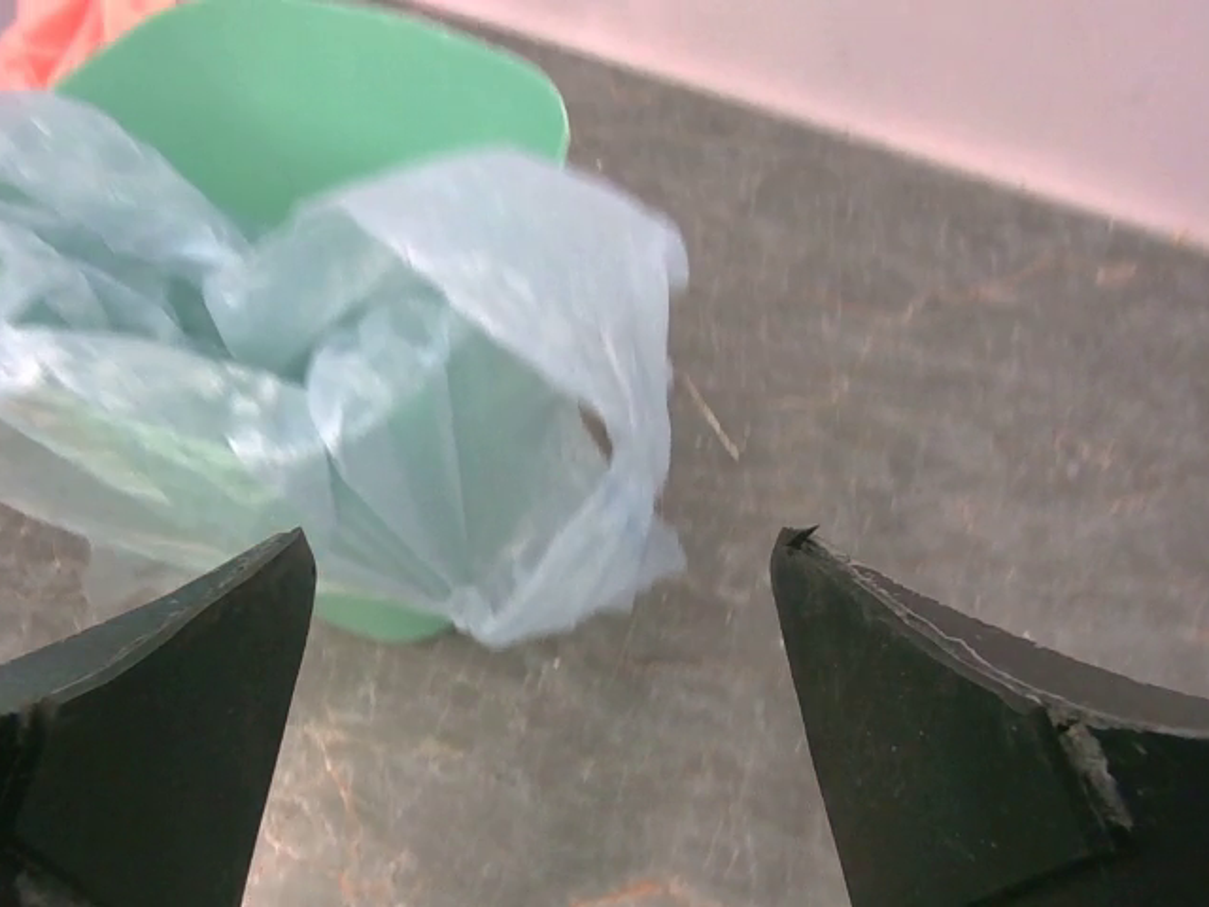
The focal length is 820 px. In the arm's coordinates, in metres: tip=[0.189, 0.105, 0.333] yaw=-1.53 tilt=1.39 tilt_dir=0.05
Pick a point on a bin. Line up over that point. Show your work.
Bin: pixel (301, 114)
Spot straight below the gripper: (557, 784)
Offset right in the picture: about -0.121 m
Offset up in the picture: about 0.276 m
Picture right, in the arm's axes = (cos(yaw), sin(yaw)) = (cos(-1.53), sin(-1.53)) = (0.041, -0.999)
Picture up, in the arm's axes = (-sin(yaw), cos(yaw)) = (0.999, 0.041)
Move = offset right * picture right + offset up * picture up = -0.121 * (0.041, -0.999) + 0.276 * (0.999, 0.041) = (0.271, 0.132) m
Target = tip + move = (0.189, 0.105) + (0.271, 0.132) = (0.460, 0.237) m
Distance to move = sqrt(0.271^2 + 0.132^2) = 0.301 m
Lined up before the move (within 0.02 m)? 0.301 >= 0.02, so no
